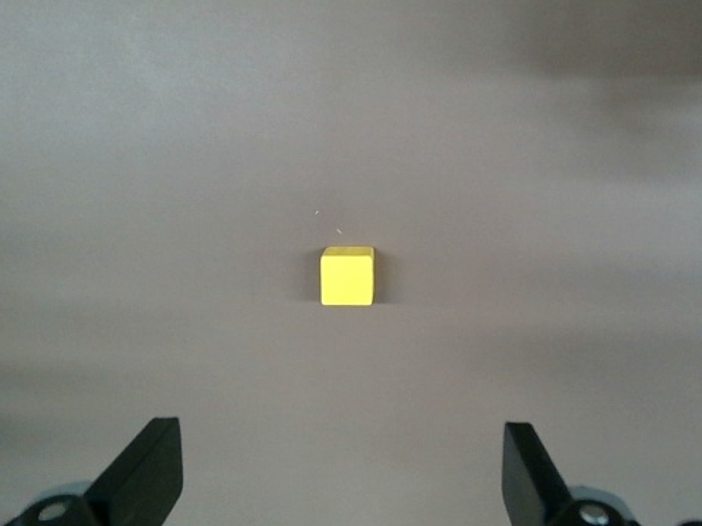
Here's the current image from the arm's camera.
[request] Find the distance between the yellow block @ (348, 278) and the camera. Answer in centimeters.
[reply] I'd say 53.3 centimeters.
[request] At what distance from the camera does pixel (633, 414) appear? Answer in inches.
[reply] I'd estimate 23.3 inches.
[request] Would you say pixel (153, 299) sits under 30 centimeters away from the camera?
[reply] no
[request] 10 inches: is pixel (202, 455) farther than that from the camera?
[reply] yes
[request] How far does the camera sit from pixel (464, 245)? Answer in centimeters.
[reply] Maybe 56.8 centimeters.
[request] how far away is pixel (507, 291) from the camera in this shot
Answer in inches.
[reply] That's 22.6 inches.
